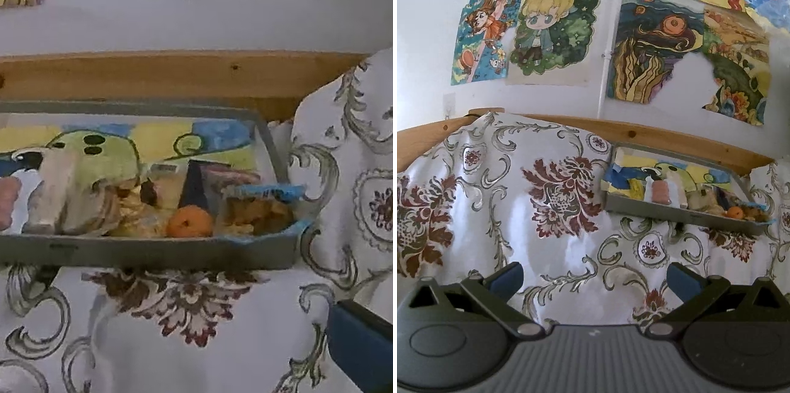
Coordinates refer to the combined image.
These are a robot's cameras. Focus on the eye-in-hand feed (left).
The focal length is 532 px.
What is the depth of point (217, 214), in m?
0.457
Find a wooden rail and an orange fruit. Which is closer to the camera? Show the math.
Wooden rail: at (123, 75), depth ≈ 61.5 cm
Orange fruit: at (190, 221), depth ≈ 41.1 cm
Comparison: 41.1 < 61.5
Answer: orange fruit
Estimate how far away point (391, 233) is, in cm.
40.1
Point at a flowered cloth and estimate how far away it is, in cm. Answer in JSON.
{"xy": [193, 348], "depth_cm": 35.4}
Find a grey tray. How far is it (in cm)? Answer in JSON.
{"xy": [94, 253], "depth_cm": 41.3}
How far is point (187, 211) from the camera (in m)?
0.418
